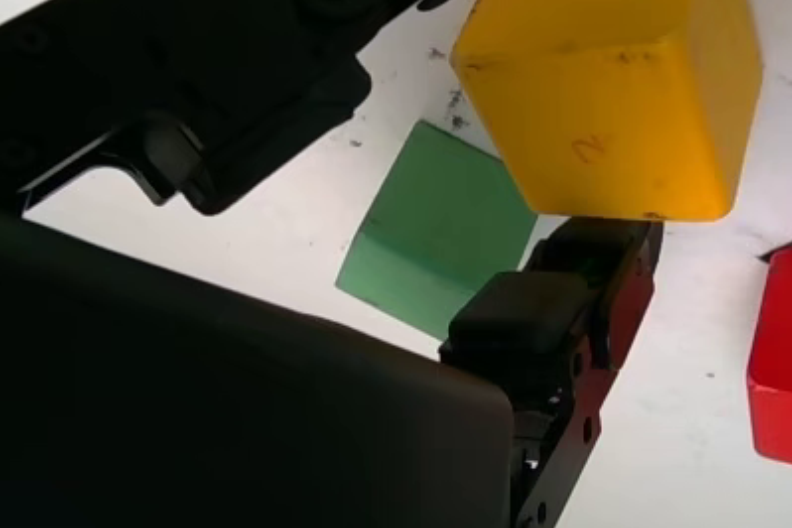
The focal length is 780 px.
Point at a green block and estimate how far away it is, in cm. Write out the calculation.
Location: (449, 223)
Opposite edges: (401, 319), (486, 155)
Apparent span = sqrt((486 - 401)^2 + (319 - 155)^2) = 185 px
Physical span: about 6.1 cm
Distance from the camera = focal length * physical span / apparent span = 780 * 6.1 / 185 = 25.7 cm
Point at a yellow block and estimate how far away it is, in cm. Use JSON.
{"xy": [608, 54], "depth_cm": 13.7}
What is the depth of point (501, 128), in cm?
16.4
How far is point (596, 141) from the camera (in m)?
0.155
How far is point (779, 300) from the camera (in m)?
0.224
